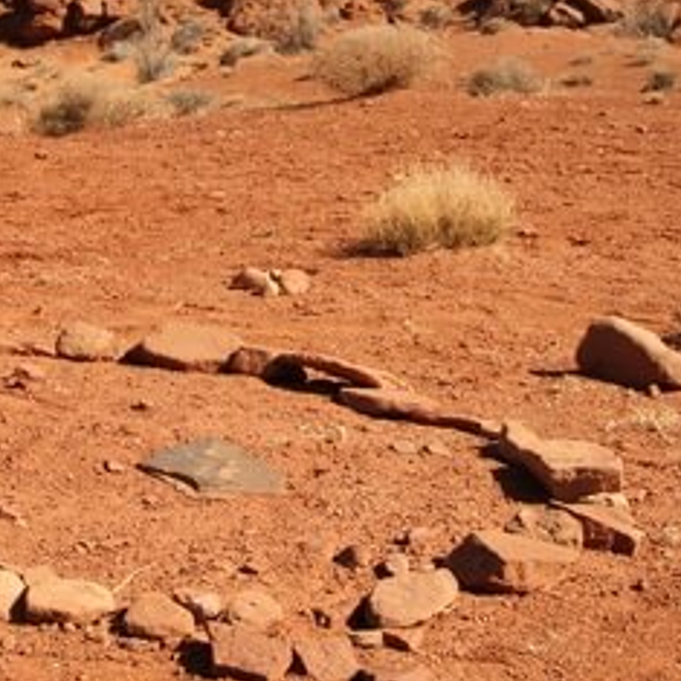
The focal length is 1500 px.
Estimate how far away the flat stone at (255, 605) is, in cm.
478.1
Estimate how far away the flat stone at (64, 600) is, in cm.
476.6
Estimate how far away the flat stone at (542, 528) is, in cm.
552.3
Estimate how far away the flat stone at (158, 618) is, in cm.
469.9
